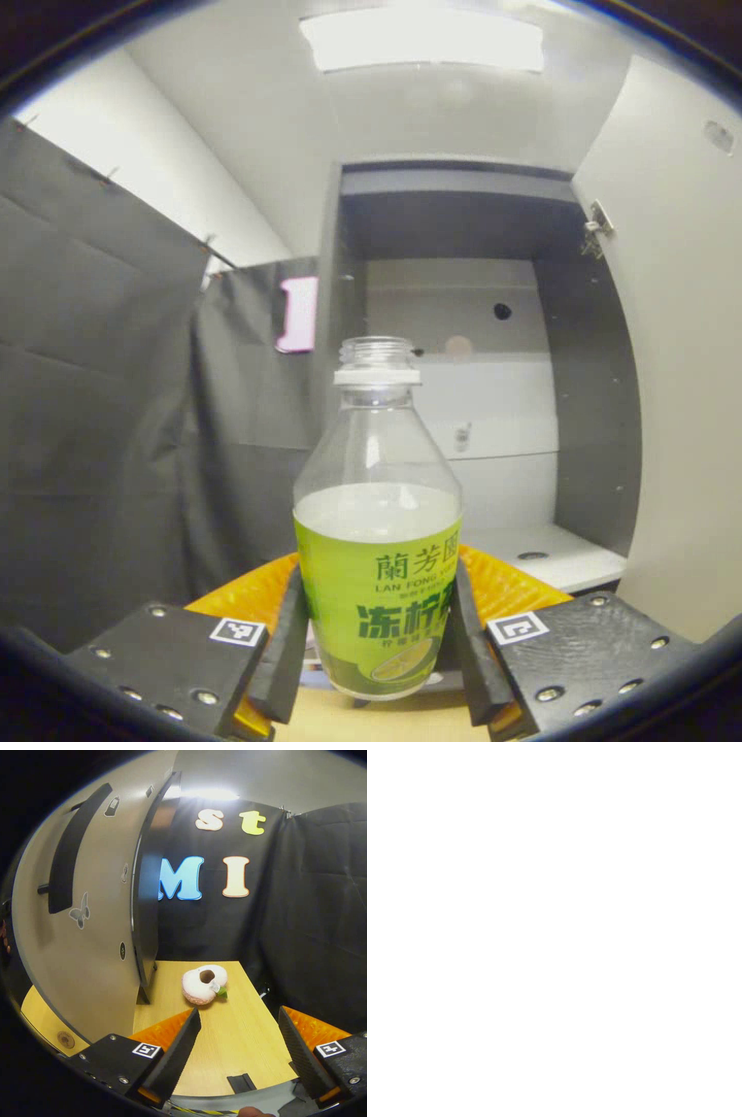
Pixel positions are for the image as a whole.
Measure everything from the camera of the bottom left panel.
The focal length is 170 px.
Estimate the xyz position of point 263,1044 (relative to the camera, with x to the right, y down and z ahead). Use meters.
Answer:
(0.200, 0.381, 0.339)

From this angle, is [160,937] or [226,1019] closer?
[226,1019]

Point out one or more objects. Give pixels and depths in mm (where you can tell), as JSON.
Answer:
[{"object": "pink doughnut-shaped toy", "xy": [204, 983], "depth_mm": 531}, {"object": "small butterfly sticker", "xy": [80, 912]}, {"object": "long dark handle", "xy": [72, 847]}, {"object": "wooden table", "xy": [238, 1035], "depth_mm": 390}]

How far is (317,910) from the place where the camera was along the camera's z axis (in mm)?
535

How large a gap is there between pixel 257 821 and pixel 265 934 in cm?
85.2

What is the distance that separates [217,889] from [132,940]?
24.40 inches

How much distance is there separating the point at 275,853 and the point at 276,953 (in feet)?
2.327

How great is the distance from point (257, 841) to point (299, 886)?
42.5 centimetres

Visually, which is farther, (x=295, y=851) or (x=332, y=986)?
(x=295, y=851)

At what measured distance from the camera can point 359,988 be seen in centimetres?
31.2

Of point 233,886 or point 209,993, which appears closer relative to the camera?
point 209,993

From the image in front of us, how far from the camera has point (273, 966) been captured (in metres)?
0.801

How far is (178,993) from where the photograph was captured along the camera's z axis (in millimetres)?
602

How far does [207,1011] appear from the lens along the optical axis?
0.508 m

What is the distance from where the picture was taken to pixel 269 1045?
328mm

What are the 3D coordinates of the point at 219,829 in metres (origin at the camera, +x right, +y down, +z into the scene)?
(0.150, -0.696, 0.773)

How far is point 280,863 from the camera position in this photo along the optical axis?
75.7cm

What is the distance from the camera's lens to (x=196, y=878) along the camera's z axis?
836 millimetres
